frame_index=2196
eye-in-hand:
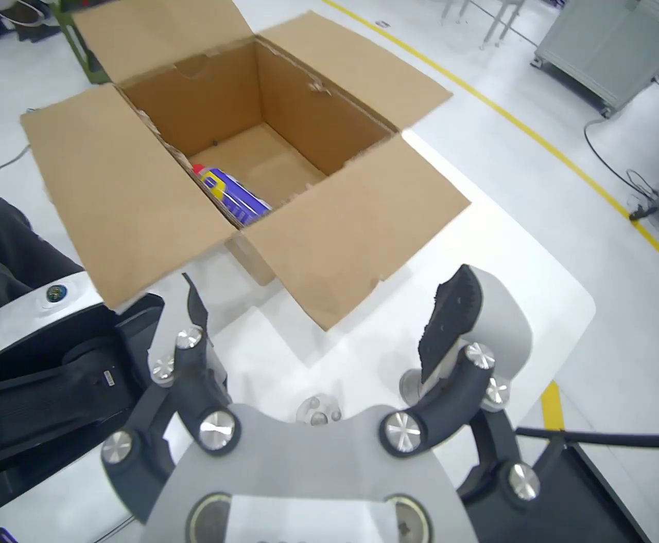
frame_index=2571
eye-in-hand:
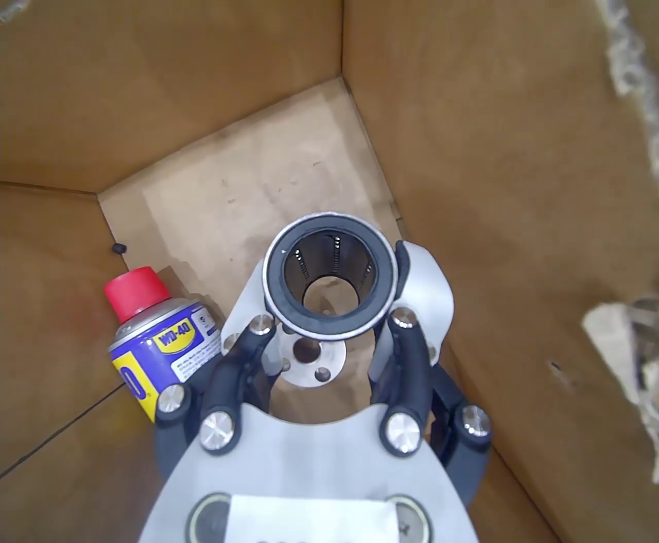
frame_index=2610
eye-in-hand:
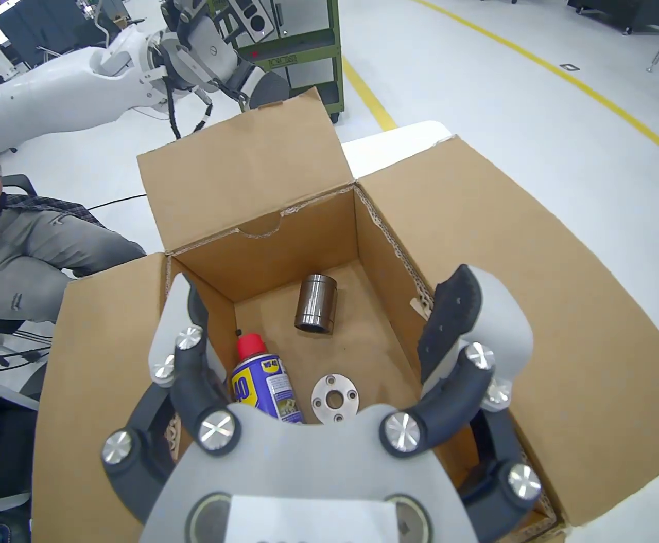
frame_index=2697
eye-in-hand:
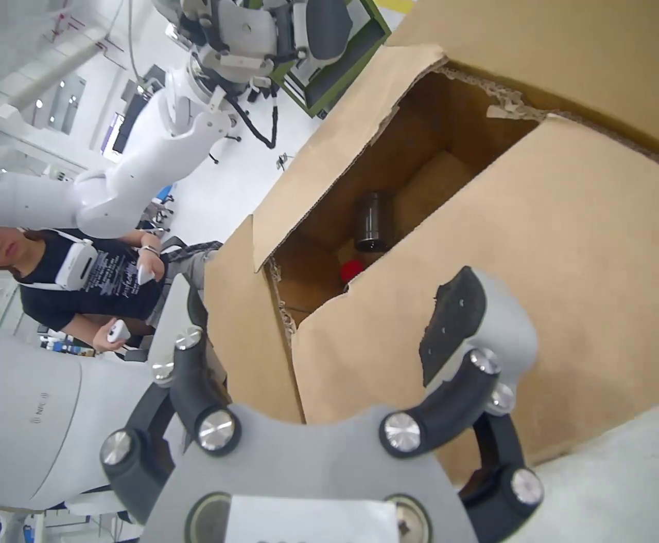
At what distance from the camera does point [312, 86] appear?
Around 165.4 cm.
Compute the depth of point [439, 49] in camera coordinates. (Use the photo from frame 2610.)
Maybe 211.9 cm.
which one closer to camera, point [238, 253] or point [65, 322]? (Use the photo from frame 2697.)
The nearer one is point [238, 253].
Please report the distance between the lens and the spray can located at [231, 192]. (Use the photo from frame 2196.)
Estimated at 35.2 cm.
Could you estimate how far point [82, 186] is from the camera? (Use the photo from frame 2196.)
Roughly 22.2 cm.
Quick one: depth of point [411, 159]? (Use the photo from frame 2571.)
Around 12.0 cm.
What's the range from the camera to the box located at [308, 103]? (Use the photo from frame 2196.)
38.7 cm or so.
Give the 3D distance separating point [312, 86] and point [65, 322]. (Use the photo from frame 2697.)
184.9 cm or so.
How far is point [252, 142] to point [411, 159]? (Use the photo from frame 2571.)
About 12.0 cm, straight-line.
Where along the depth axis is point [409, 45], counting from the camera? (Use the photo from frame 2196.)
Point [409, 45] sits about 211.6 cm away.
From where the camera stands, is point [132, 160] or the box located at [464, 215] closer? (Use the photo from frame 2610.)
That's the box located at [464, 215].
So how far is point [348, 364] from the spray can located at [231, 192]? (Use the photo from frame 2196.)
Around 29.4 cm.
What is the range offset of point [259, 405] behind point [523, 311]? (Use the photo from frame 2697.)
Roughly 12.1 cm farther from the camera.
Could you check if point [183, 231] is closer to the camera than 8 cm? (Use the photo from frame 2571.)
No
